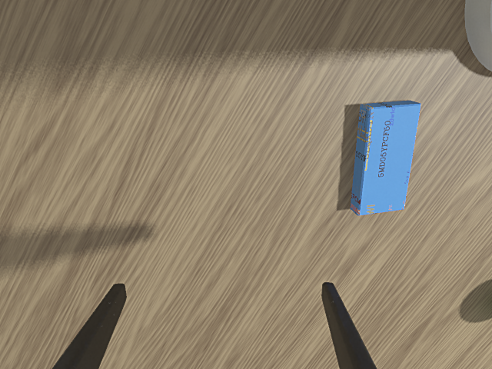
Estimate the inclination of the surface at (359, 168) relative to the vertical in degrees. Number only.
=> 2
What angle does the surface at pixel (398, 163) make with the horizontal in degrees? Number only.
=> 0
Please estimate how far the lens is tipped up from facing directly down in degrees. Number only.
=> 26
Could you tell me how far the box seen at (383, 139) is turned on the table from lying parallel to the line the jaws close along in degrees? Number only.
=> 89
